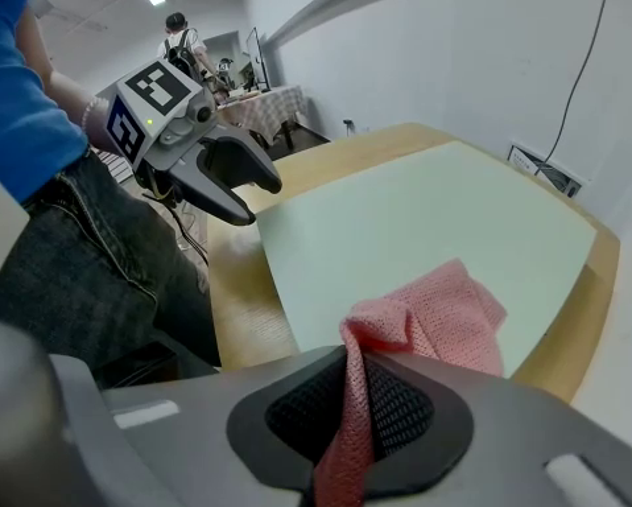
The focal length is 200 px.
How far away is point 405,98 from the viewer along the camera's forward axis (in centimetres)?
84.5

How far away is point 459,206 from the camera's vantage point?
0.16 metres

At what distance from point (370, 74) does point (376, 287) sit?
151.9 cm

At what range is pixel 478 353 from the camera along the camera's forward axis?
0.09 m

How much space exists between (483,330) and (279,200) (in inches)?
12.90

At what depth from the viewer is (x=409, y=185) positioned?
194mm

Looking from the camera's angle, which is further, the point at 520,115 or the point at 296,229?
the point at 520,115

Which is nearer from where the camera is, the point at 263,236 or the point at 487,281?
the point at 487,281

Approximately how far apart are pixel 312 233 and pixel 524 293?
178mm

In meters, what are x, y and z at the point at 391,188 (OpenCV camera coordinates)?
(0.080, -0.071, 0.198)

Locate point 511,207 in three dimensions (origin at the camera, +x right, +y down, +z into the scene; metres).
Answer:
(0.196, -0.046, 0.140)

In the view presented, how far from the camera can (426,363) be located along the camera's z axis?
0.238 feet

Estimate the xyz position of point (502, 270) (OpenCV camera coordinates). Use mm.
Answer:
(136, 14, 109)

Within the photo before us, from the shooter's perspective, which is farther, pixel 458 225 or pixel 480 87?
pixel 480 87

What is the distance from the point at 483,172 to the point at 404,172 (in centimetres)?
10.6

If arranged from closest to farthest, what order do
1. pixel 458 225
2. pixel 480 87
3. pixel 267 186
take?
pixel 458 225 < pixel 267 186 < pixel 480 87

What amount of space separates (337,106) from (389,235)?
201.9 cm

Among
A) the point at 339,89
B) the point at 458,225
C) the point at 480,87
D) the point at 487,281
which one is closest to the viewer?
the point at 487,281

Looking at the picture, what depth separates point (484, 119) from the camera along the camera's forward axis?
502 mm

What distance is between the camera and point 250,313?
0.20 m

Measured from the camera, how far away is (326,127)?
2.06 meters

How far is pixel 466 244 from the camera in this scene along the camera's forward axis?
0.13 metres

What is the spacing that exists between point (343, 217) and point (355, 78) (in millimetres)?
1618
